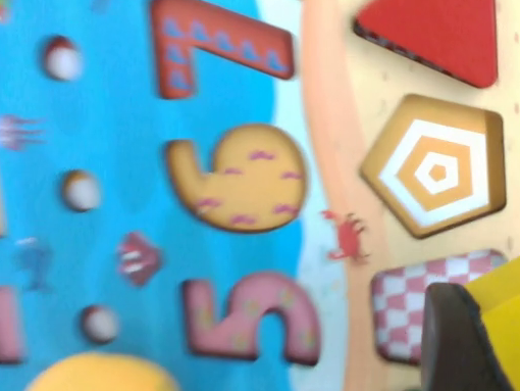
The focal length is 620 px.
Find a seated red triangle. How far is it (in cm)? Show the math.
Pixel: (435, 17)
Opposite edges: (360, 12), (495, 7)
Size in pixels = √((495 - 360)² + (12 - 7)²) = 135 px
Actual size ≈ 3.0 cm
Depth = focal length × actual size / size in pixels = 620 × 3.0 / 135 = 13.8 cm
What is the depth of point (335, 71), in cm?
15.1
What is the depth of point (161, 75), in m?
0.161
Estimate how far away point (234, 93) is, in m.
0.157
